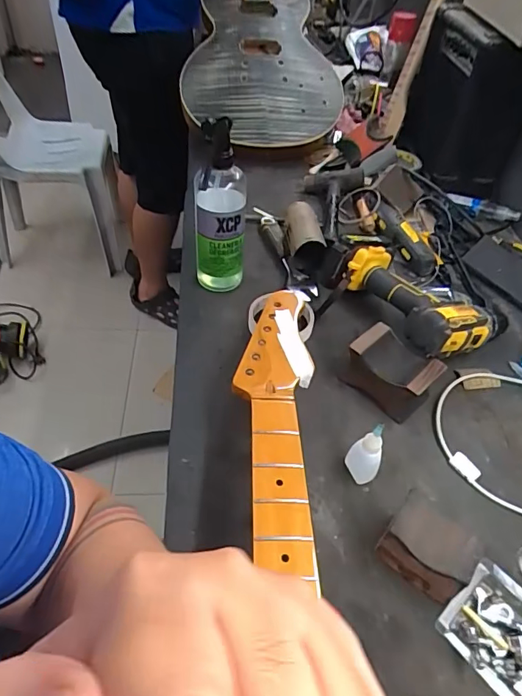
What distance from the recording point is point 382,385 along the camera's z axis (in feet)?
1.74

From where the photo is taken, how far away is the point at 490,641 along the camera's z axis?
39.2 centimetres

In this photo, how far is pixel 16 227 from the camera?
6.087 ft

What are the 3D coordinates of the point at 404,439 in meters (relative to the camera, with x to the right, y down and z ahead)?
(0.160, 0.102, 0.524)

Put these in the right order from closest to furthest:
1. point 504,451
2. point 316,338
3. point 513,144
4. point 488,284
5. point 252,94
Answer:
point 504,451
point 316,338
point 488,284
point 513,144
point 252,94

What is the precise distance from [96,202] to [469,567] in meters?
1.61

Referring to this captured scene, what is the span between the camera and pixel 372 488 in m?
0.48

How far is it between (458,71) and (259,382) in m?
0.77

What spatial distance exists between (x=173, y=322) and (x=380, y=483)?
4.129 ft

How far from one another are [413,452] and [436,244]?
1.418ft

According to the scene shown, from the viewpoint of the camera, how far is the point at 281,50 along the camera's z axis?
1.01m

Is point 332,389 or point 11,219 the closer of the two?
point 332,389

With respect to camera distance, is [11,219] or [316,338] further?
[11,219]

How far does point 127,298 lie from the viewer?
171.5 centimetres

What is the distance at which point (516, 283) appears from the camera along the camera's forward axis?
720mm

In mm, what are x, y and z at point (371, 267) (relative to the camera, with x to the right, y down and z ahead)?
(147, -107, 627)

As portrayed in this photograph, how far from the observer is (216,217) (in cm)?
58.3

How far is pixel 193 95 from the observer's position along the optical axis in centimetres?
88.0

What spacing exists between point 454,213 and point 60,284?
55.12 inches

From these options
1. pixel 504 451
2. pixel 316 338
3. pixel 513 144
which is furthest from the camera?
pixel 513 144

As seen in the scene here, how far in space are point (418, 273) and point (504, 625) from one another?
1.618 feet

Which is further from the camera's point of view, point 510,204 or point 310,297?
point 510,204

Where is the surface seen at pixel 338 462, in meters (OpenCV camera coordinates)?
(0.082, 0.122, 0.498)
